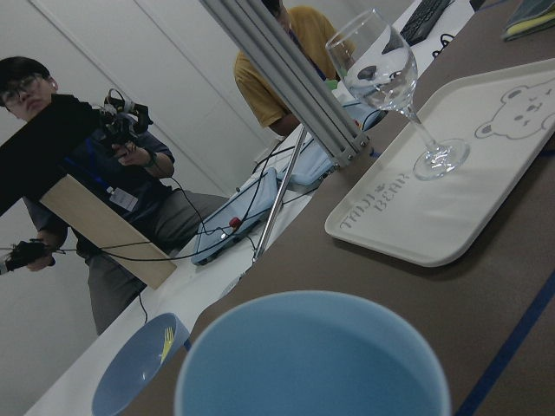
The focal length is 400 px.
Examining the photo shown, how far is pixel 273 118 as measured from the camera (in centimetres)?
168.2

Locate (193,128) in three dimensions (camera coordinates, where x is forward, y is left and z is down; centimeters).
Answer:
(244.5, 51.0, -49.5)

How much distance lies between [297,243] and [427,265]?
239mm

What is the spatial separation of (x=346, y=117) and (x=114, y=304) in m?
1.017

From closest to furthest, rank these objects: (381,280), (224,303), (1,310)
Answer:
1. (381,280)
2. (224,303)
3. (1,310)

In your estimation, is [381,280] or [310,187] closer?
[381,280]

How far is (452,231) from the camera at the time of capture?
0.391 meters

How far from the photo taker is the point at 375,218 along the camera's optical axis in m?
0.495

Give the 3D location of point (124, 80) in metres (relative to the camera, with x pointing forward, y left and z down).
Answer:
(2.252, 0.858, -0.728)

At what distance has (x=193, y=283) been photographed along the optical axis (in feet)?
3.276

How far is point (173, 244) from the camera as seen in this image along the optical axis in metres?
1.438

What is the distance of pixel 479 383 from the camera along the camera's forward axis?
10.89 inches

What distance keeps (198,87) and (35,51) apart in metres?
0.849

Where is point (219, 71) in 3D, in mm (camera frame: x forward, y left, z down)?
(2471, 356, -851)

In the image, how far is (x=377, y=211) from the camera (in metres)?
0.503

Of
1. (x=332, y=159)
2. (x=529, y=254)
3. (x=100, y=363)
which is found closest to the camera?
(x=529, y=254)

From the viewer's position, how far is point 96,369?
1.019m

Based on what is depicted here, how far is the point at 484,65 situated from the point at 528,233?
358 millimetres

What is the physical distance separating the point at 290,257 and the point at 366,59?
0.925ft

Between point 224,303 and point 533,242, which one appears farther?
point 224,303

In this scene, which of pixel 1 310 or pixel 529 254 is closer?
pixel 529 254

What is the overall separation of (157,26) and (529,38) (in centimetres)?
217.8

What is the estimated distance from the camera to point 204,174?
8.208 ft
